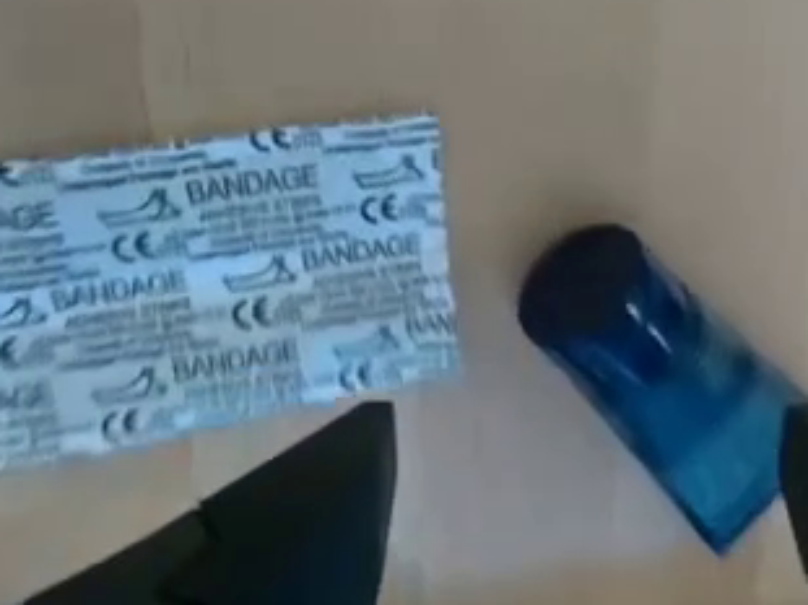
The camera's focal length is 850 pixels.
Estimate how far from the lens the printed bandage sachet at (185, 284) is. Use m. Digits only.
0.156

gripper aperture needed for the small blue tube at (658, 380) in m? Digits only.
0.034

